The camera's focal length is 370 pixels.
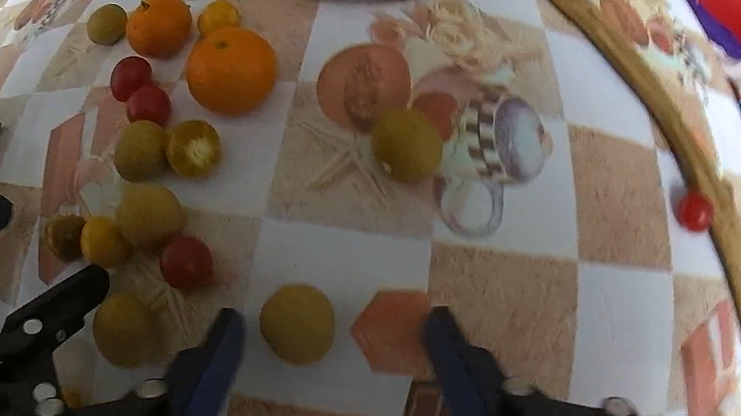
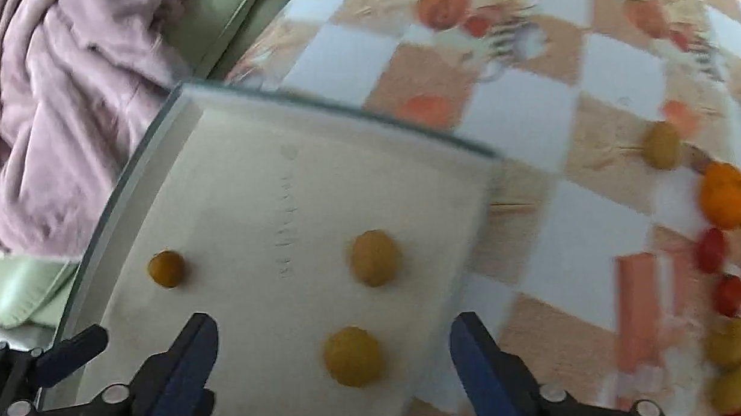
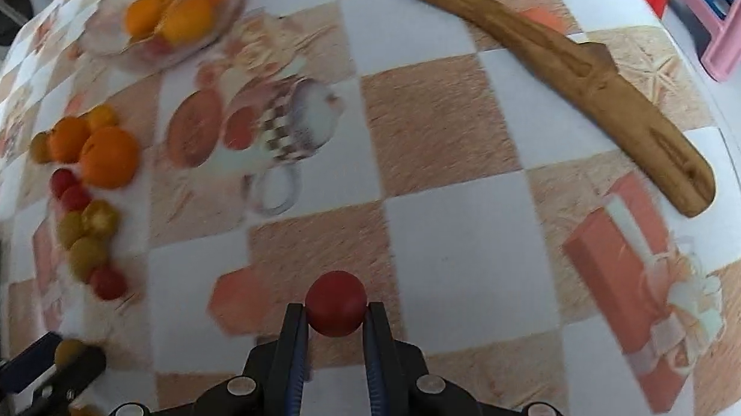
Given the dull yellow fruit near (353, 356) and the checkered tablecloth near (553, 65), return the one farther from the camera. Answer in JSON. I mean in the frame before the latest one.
{"result": "checkered tablecloth"}
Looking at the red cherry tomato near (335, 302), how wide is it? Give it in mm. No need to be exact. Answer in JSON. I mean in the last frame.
{"result_mm": 20}
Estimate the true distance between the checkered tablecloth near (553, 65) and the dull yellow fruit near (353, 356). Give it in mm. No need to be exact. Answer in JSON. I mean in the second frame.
{"result_mm": 209}
